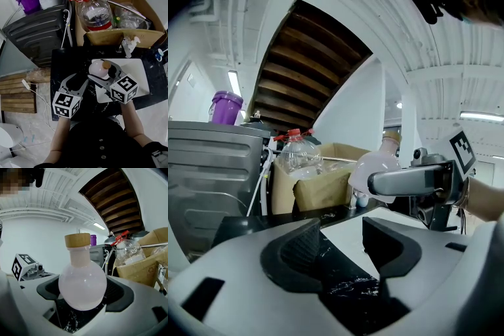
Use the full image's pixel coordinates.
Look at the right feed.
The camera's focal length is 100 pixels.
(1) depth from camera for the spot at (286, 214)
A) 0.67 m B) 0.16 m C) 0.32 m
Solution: C
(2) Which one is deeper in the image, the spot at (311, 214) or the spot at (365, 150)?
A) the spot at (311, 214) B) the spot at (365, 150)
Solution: B
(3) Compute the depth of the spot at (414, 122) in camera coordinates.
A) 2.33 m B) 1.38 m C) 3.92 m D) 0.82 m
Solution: B
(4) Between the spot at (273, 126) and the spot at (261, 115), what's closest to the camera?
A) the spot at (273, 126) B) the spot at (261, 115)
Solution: B
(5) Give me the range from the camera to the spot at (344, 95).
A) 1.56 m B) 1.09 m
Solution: A
